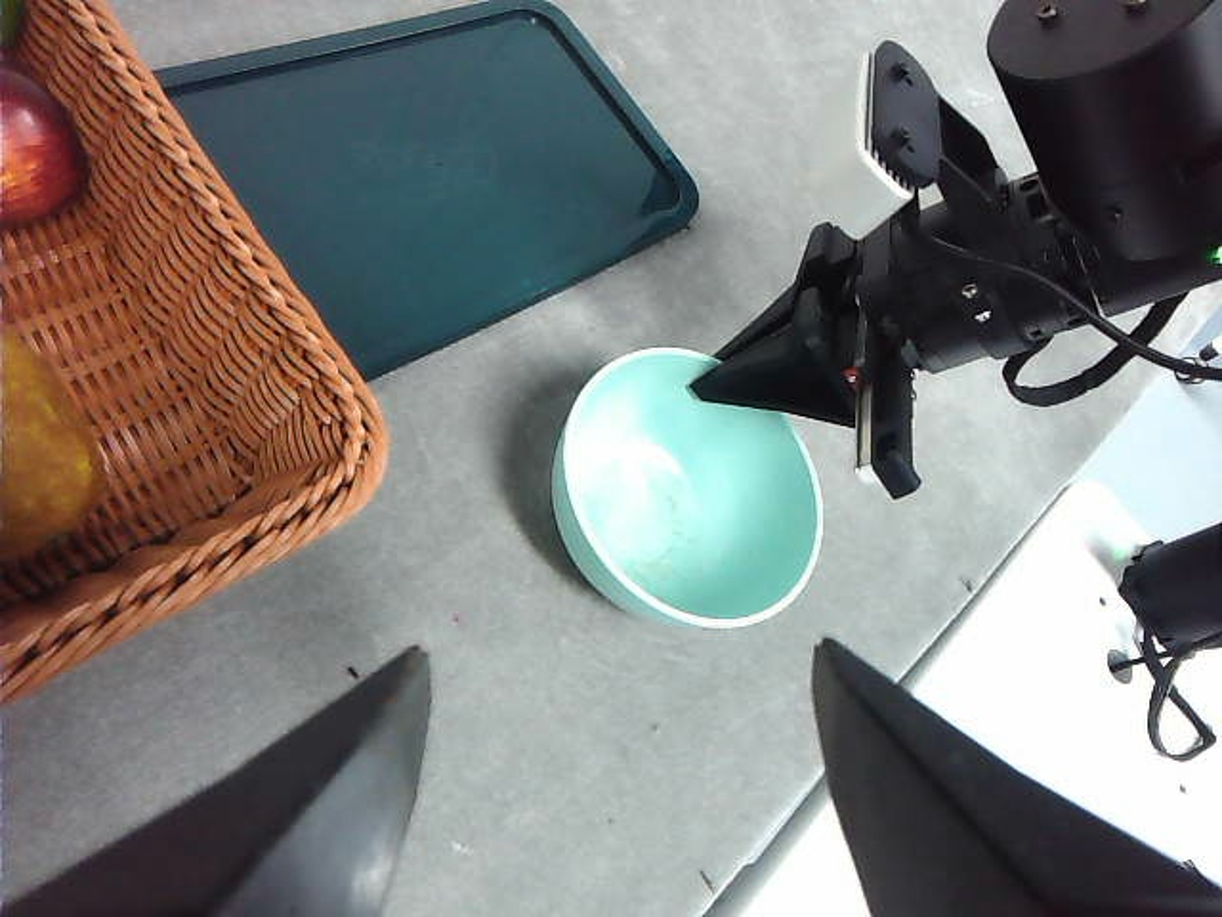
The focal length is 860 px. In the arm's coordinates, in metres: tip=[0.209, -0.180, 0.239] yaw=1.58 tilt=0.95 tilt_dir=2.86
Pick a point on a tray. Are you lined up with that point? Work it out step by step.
Tray: pixel (411, 172)
Going straight down, the gripper lands at: (390, 850)
Offset right in the picture ≈ -0.032 m, after correcting for the viewing angle (in raw pixels, the point is right of the landing spot)
Offset up in the picture ≈ 0.292 m
Picture right, in the arm's axes = (cos(yaw), sin(yaw)) = (cos(1.58), sin(1.58)) = (-0.009, 1.000)
Picture up, in the arm's axes = (-sin(yaw), cos(yaw)) = (-1.000, -0.009)
Move = offset right × picture right + offset up × picture up = -0.032 × (-0.009, 1.000) + 0.292 × (-1.000, -0.009) = (-0.292, -0.035) m
Target = tip + move = (0.209, -0.180) + (-0.292, -0.035) = (-0.083, -0.215) m
Distance to move = √((-0.292)² + (-0.035)²) = 0.294 m
Lined up (within 0.02 m)? 0.294 ≥ 0.02, so no
